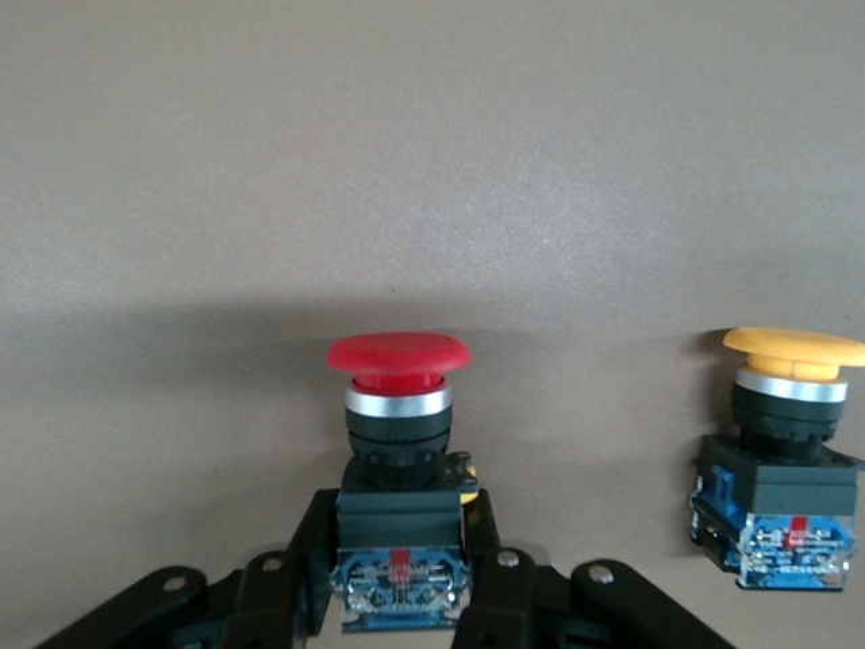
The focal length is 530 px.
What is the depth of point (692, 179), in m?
0.171
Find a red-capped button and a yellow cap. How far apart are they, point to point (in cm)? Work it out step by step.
Red-capped button: pixel (395, 364), depth ~ 13.4 cm
Yellow cap: pixel (791, 354), depth ~ 15.1 cm
Difference in the image plane ~ 11.4 cm
Depth difference = 15.1 - 13.4 = 1.7 cm
Total distance = sqrt(difference in the image plane**2 + depth difference**2) = sqrt(11.4**2 + 1.7**2) = 11.5 cm
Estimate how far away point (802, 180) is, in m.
0.173
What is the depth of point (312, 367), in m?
0.170
